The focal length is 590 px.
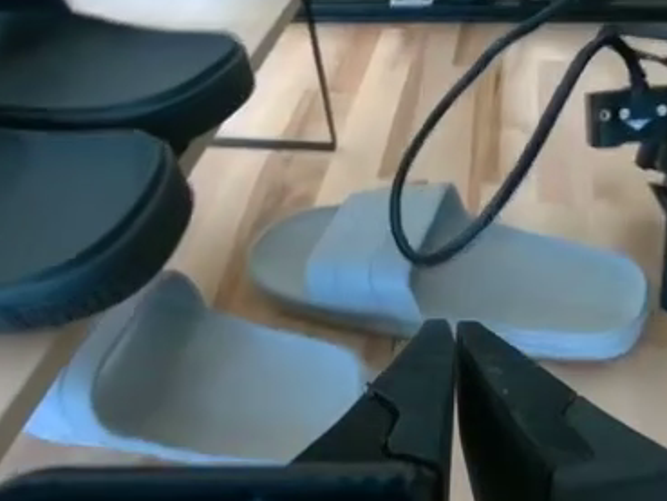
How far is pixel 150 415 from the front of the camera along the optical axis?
0.368m

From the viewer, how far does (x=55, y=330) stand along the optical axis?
0.226m

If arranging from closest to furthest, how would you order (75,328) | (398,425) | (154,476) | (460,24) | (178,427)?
(154,476) → (398,425) → (75,328) → (178,427) → (460,24)

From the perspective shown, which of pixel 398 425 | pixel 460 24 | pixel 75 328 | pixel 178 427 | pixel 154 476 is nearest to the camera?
pixel 154 476

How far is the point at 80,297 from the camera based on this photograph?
214mm

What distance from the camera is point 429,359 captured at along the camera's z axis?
0.085m

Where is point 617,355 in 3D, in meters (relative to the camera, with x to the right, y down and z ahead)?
(0.173, 0.064, 0.340)

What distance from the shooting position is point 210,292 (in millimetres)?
443

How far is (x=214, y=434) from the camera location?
0.355 metres

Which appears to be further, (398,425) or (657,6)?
(657,6)

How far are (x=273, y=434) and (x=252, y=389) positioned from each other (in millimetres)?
36

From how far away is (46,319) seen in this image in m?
0.214

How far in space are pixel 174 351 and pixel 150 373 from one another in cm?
2.0

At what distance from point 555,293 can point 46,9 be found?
36.1 centimetres

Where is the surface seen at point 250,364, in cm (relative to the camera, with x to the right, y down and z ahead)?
(-5.2, 7.4, 38.8)

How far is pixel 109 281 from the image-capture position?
218 millimetres

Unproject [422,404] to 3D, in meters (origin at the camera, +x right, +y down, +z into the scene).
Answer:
(0.011, 0.019, 0.071)

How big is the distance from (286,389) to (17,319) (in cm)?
18.5

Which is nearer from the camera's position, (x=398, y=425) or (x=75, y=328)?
(x=398, y=425)

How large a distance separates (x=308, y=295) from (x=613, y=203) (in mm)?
256

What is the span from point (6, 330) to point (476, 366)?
19.0 centimetres

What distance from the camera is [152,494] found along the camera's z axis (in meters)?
0.036

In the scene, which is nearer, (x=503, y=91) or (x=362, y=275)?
(x=362, y=275)
